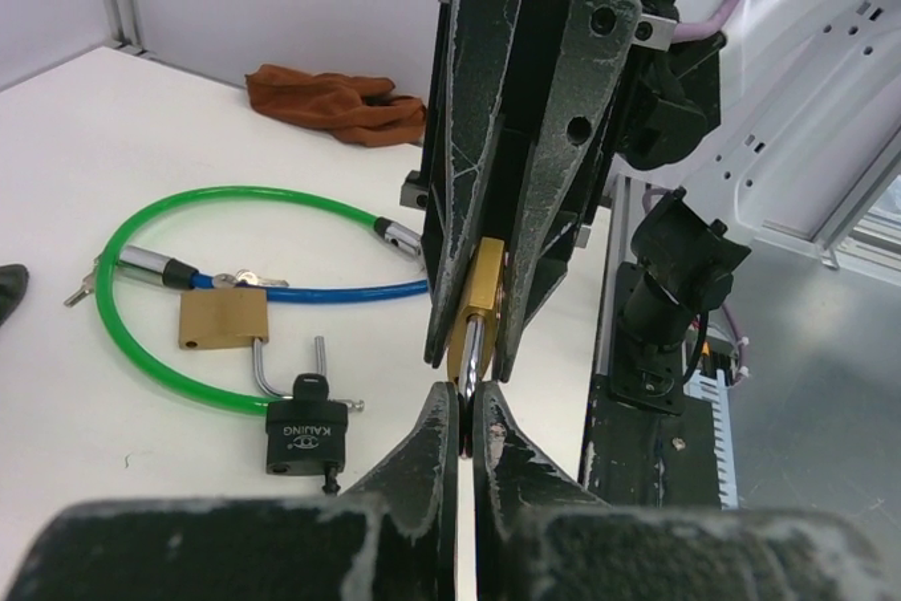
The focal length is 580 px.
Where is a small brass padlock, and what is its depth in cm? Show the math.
Location: (223, 317)
Opposite edges: (181, 320), (267, 316)
Size in the image = √((267 - 181)² + (320 - 316)²) = 86 px
True size ≈ 6.6 cm
Depth = focal length · true size / size in the image = 580 · 6.6 / 86 = 44.5 cm
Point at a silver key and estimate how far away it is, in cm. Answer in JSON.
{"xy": [82, 292], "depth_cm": 46.7}
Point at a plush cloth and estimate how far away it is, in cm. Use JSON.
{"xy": [333, 102], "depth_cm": 71.1}
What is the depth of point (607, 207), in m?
0.760
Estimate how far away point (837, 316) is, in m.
0.679
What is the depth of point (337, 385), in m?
0.462
